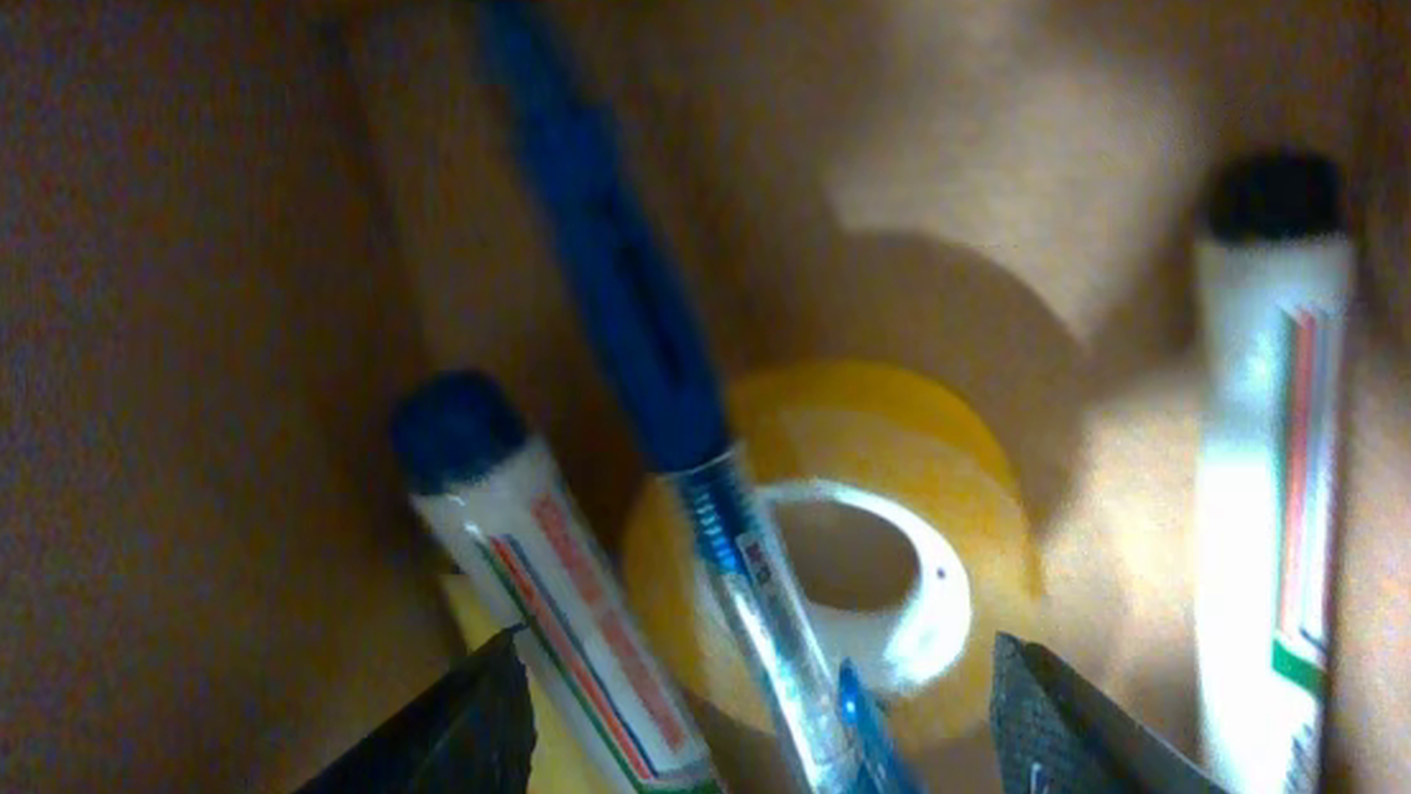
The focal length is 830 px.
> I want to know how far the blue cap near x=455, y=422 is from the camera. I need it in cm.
I'd estimate 9.1 centimetres.
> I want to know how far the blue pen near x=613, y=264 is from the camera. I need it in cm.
I'd estimate 9.8 centimetres.
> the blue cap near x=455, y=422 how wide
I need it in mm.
Maybe 13 millimetres.
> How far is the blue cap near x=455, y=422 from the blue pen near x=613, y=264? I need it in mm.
Approximately 25 millimetres.
